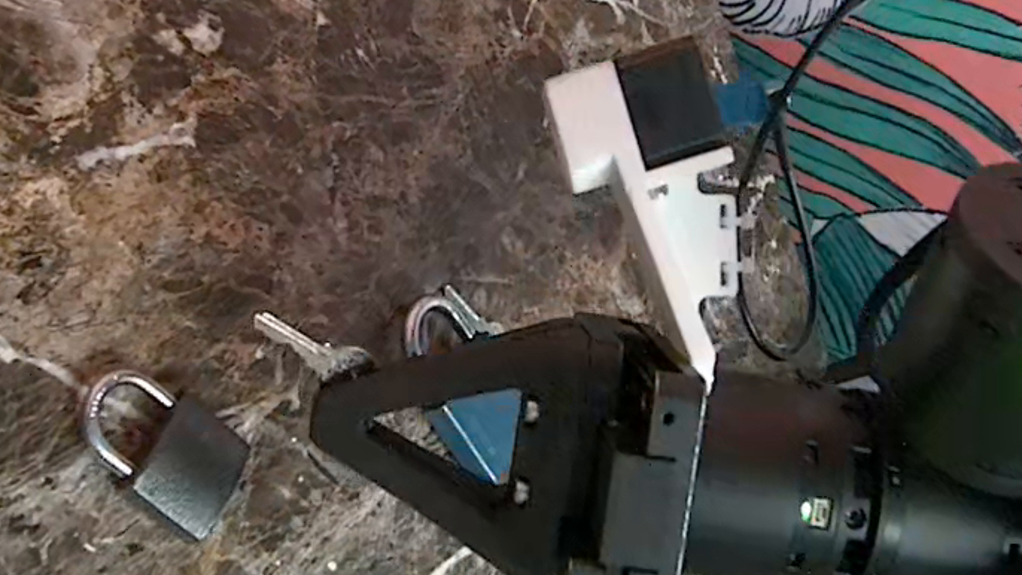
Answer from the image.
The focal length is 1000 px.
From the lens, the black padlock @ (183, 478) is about 291 millimeters away.
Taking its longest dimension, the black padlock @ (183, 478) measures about 50 millimeters.
